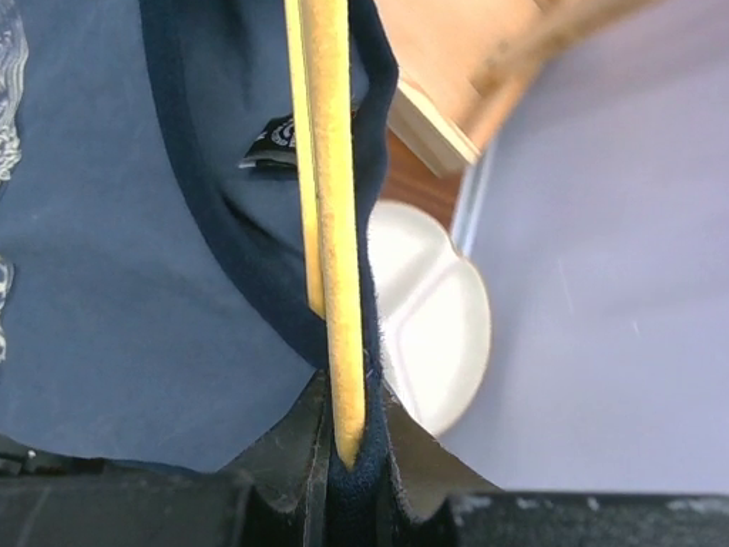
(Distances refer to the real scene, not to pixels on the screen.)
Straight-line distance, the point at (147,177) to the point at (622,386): 0.342 m.
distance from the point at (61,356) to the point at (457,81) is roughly 0.432 m
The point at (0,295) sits 0.254 m from the camera.
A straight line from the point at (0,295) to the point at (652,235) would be 0.411 m long.
